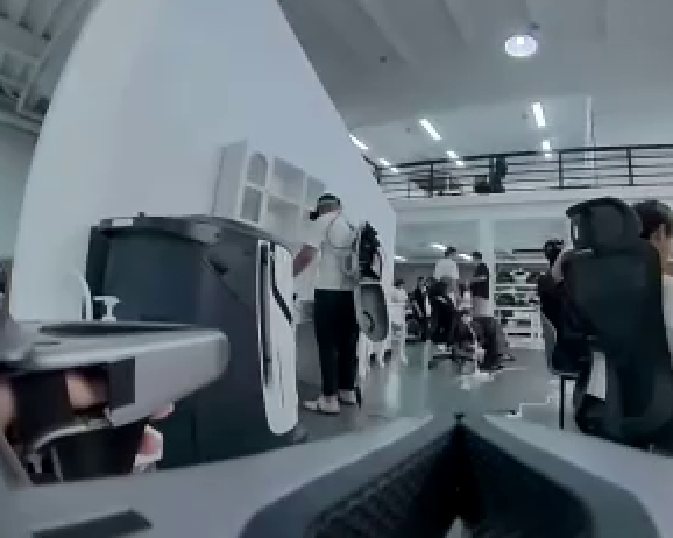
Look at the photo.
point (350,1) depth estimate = 5.3 metres
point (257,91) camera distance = 2.9 metres
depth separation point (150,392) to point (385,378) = 3.4 metres
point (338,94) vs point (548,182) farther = Point (338,94)
